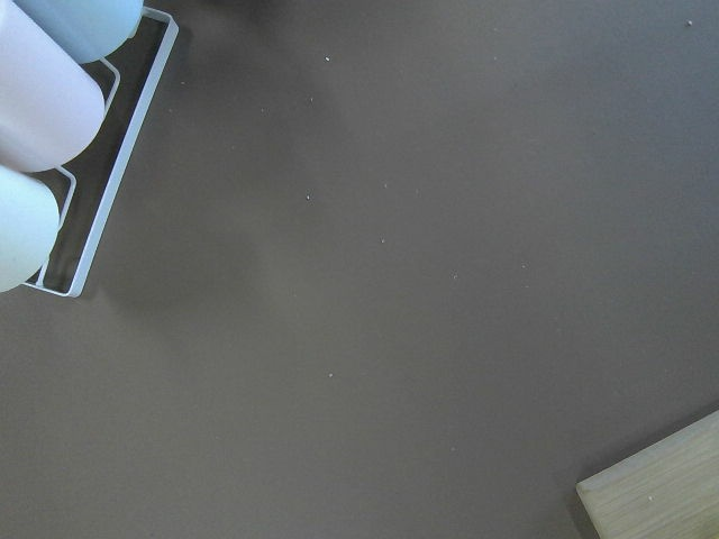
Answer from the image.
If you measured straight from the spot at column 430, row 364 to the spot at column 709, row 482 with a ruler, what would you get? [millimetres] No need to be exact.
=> 204 mm
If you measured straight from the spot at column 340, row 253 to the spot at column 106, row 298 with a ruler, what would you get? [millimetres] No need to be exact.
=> 181 mm
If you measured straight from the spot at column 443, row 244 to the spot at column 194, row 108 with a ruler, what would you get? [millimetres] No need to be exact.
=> 221 mm
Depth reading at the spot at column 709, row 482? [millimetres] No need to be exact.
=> 356 mm
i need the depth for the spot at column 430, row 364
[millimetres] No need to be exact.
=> 383 mm
